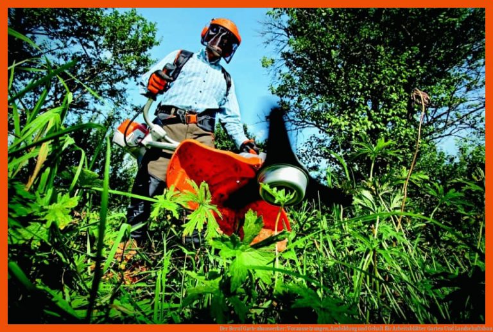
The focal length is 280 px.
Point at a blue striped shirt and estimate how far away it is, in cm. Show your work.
Location: (201, 90)
Edge pixels: (160, 61), (247, 138)
Apparent span = √((247 − 160)² + (138 − 61)²) = 116 px
Physical span ≈ 87.8 cm
Distance = focal length × physical span ÷ apparent span = 280 × 87.8 ÷ 116 = 211.9 cm
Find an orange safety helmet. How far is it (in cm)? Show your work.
Location: (221, 38)
Edge pixels: (208, 22), (235, 51)
Apparent span = √((235 − 208)² + (51 − 22)²) = 40 px
Physical span ≈ 29.6 cm
Distance = focal length × physical span ÷ apparent span = 280 × 29.6 ÷ 40 = 207.2 cm
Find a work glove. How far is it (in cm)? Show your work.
Location: (157, 83)
Edge pixels: (148, 96), (165, 72)
Apparent span = √((165 − 148)² + (96 − 72)²) = 29 px
Physical span ≈ 17.3 cm
Distance = focal length × physical span ÷ apparent span = 280 × 17.3 ÷ 29 = 167.0 cm
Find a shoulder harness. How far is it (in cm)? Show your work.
Location: (186, 58)
Edge pixels: (174, 61), (230, 82)
Apparent span = √((230 − 174)² + (82 − 61)²) = 60 px
Physical span ≈ 45.0 cm
Distance = focal length × physical span ÷ apparent span = 280 × 45.0 ÷ 60 = 210.0 cm
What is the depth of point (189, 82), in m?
2.060
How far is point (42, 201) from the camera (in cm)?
78.8
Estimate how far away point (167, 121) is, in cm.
195.6
